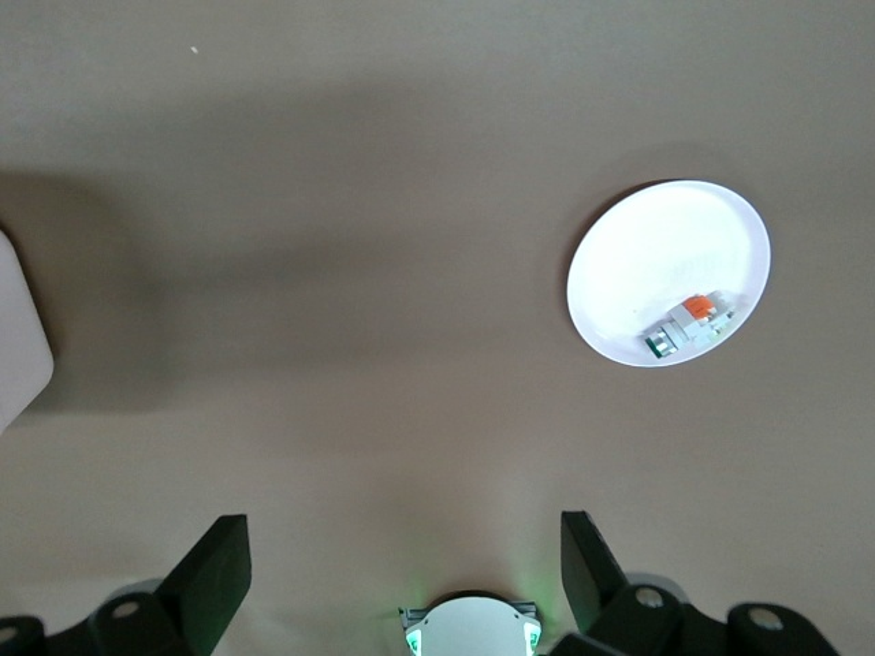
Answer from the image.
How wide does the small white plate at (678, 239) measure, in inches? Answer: approx. 7.3in
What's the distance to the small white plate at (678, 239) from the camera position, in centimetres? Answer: approx. 48.3cm
